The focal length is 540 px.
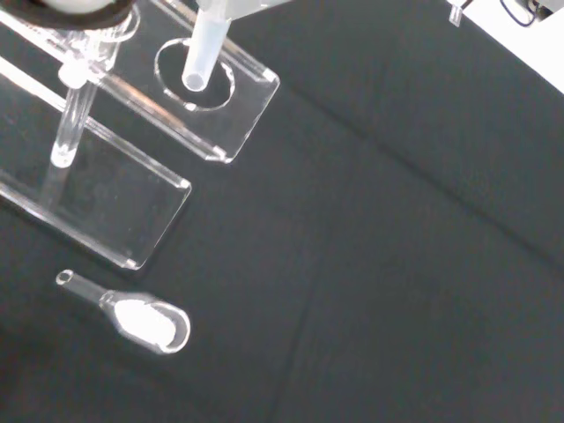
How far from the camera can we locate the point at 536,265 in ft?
2.287

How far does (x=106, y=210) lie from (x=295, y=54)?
0.982 feet

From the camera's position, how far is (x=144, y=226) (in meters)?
0.455

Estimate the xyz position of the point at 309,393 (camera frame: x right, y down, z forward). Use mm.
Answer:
(22, 159, 475)

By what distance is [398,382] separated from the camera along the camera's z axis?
1.724 ft

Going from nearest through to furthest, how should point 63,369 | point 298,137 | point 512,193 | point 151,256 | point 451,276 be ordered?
point 63,369
point 151,256
point 298,137
point 451,276
point 512,193

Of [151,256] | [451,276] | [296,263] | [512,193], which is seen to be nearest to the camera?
[151,256]

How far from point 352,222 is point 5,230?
325 mm

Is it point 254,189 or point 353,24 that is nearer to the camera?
point 254,189

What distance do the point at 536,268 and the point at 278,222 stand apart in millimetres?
374

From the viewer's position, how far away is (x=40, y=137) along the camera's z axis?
0.439 metres

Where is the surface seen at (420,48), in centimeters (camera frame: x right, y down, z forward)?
(18.7, -22.5, 74.5)

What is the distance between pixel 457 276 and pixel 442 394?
0.451 feet

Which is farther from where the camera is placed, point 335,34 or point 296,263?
point 335,34

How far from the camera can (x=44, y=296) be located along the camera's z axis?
0.398 m

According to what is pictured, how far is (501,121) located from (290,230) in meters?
0.422

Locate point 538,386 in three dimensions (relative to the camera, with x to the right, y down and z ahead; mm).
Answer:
(290, 199, 619)

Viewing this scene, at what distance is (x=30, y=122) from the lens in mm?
440

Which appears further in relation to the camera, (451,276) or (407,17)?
(407,17)

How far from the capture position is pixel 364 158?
0.615 meters

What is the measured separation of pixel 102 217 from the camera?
0.440 meters

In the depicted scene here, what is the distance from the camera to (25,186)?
0.420 metres

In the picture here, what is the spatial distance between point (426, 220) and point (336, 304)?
6.90 inches
